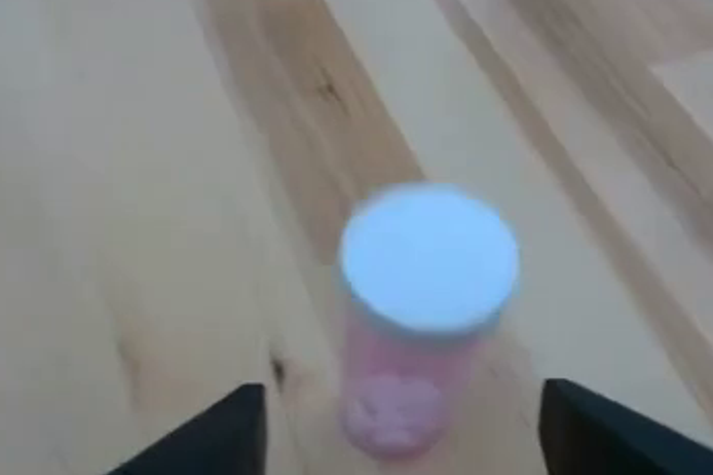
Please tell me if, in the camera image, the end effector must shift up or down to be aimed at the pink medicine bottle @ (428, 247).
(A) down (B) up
(B) up
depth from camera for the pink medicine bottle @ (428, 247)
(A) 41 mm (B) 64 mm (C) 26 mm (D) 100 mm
(D) 100 mm
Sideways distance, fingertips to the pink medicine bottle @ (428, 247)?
right: 3 mm
